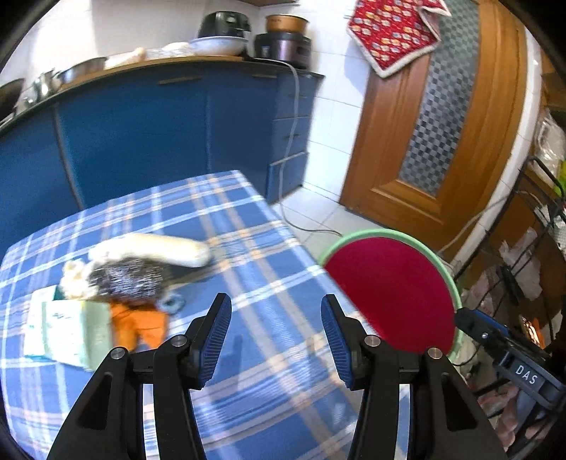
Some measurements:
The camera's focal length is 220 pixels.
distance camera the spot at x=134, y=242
around 16.1 centimetres

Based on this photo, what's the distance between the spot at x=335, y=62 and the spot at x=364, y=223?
around 98.4 centimetres

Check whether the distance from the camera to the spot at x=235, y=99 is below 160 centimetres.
yes

